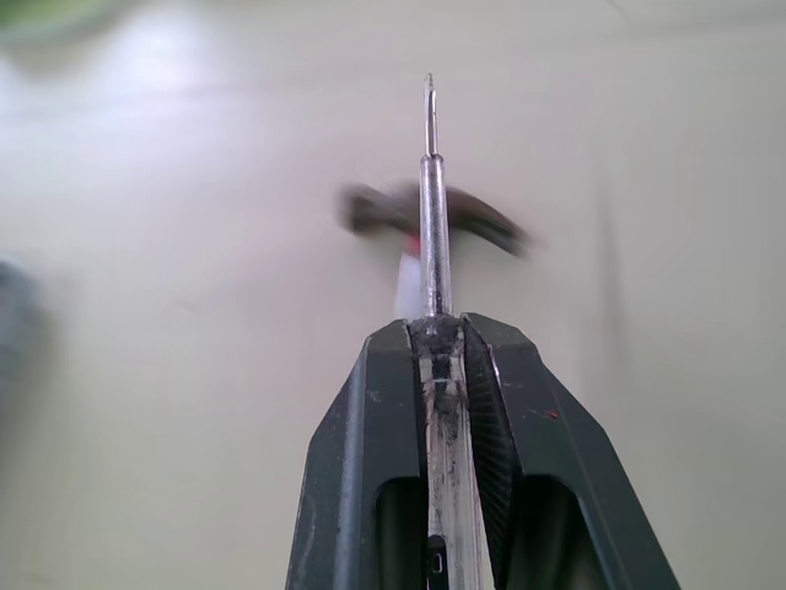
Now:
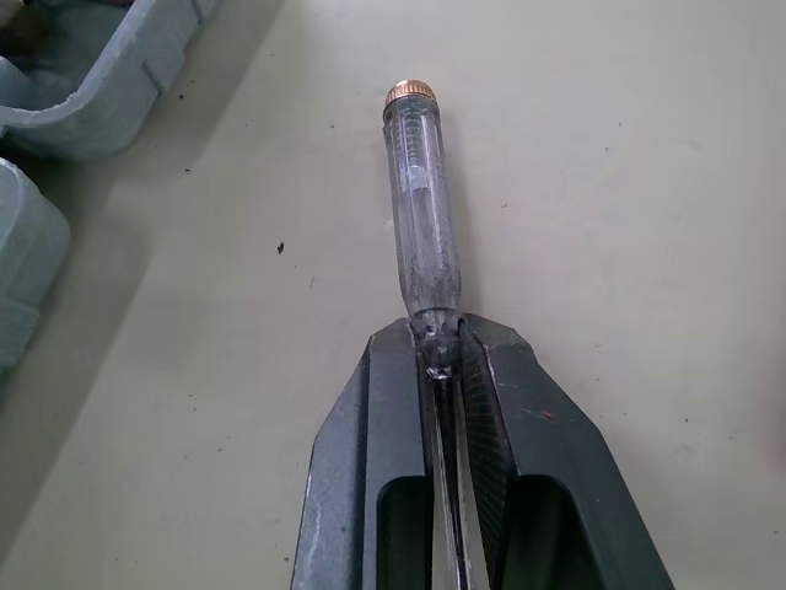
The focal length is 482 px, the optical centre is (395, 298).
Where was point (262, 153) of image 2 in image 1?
[38, 502]
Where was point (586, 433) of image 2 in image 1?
on the gripper
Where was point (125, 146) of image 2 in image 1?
out of view
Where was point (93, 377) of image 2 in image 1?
out of view
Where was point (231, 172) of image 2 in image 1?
[18, 523]
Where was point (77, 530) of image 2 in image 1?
out of view
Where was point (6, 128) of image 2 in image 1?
out of view
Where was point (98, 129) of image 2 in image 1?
out of view
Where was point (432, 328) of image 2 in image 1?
moved
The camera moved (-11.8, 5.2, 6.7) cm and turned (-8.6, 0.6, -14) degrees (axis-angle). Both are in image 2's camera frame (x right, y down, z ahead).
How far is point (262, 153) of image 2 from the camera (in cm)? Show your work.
In image 1: (38, 502)
Lens distortion: small
Without the rotation = (38, 502) rotated by (8.6, -0.6, 14) degrees = (14, 335)
Parallax in x = 14 − 262 = -248 px
Pixels from centre = 14 − 395 = -381 px
Depth = (focal length × move right − pixels from centre × move ahead) ÷ parallax = (482 × (-11.8) − (-381) × 6.7) ÷ (-248) = (-5687.6 − (-2552.7)) ÷ (-248) = -3134.9 ÷ (-248) = 12.6 cm
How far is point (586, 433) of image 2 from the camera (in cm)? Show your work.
In image 1: it moves with the camera, so can't triangulate
Depth by eye ≈ 6.6 cm
